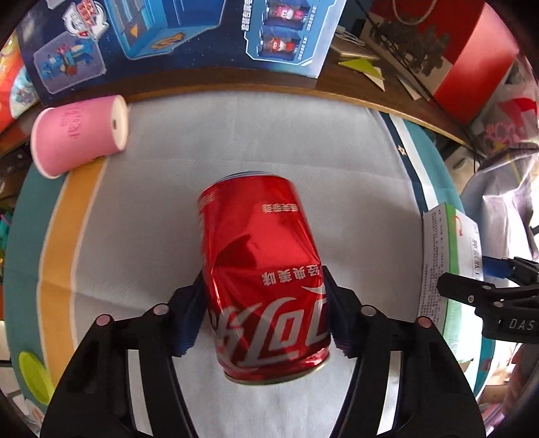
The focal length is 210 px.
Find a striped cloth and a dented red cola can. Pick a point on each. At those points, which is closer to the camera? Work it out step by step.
Striped cloth: at (141, 236), depth ~ 12.9 cm
Dented red cola can: at (259, 256), depth ~ 8.4 cm
Comparison: 8.4 < 12.9
Closer: dented red cola can
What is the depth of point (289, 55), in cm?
16.8
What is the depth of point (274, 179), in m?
0.10
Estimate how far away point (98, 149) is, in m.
0.13
